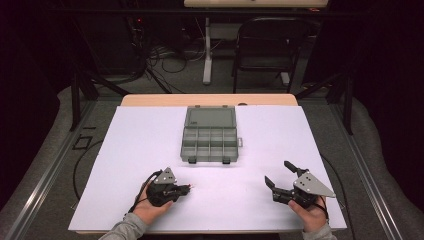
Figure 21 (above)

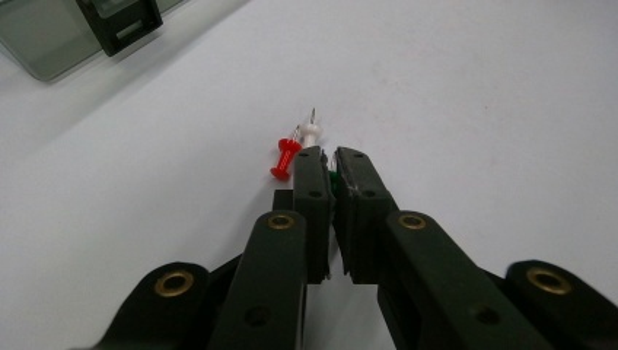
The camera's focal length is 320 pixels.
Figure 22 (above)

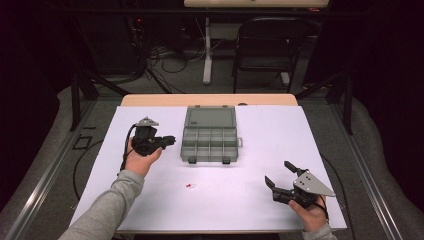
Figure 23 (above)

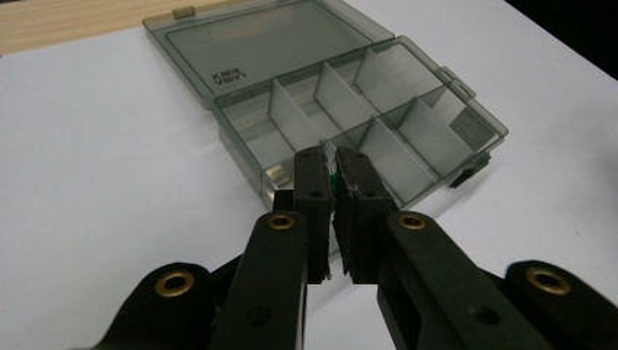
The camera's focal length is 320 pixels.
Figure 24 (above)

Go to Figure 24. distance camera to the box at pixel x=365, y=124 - 23 cm
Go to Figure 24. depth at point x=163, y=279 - 6 cm
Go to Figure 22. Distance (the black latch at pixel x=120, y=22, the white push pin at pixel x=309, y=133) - 8 cm
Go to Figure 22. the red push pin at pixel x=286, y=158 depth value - 11 cm
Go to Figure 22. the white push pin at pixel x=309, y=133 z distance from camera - 12 cm
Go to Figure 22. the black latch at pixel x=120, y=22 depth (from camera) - 12 cm
